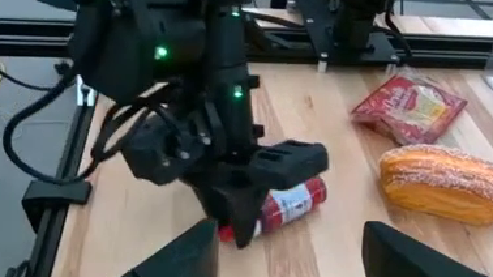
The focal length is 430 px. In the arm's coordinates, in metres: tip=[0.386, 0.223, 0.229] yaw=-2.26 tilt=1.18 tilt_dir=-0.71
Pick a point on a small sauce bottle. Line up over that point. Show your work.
Small sauce bottle: pixel (288, 205)
Spot straight below the gripper: below the image
Offset right in the image ~ 0.037 m
Offset up in the image ~ 0.196 m
Image right, in the arm's axes = (cos(yaw), sin(yaw)) = (cos(-2.26), sin(-2.26)) = (-0.636, -0.772)
Image up, in the arm's axes = (-sin(yaw), cos(yaw)) = (0.772, -0.636)
Move = offset right * image right + offset up * image up = 0.037 * (-0.636, -0.772) + 0.196 * (0.772, -0.636) = (0.128, -0.153) m
Goal = tip + move = (0.386, 0.223) + (0.128, -0.153) = (0.514, 0.070) m
Distance to move = sqrt(0.128**2 + (-0.153)**2) = 0.199 m
Lined up before moving (within 0.02 m)? 0.199 >= 0.02, so no
